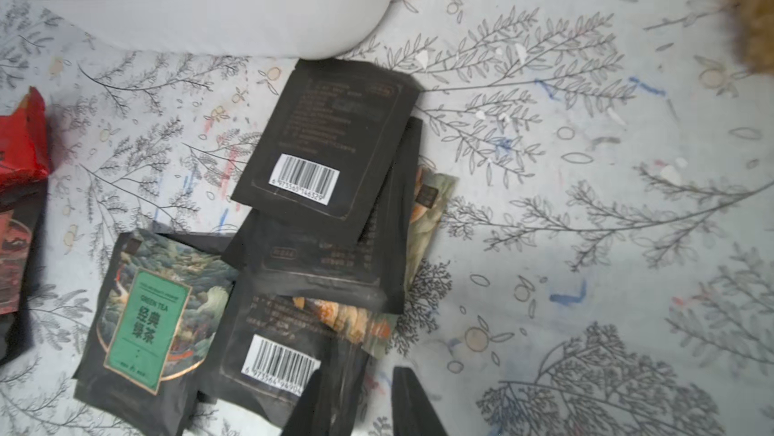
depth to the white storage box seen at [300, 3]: 0.127 m
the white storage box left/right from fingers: 0.027 m to the left
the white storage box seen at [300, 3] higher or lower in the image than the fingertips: higher
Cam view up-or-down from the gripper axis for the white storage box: up
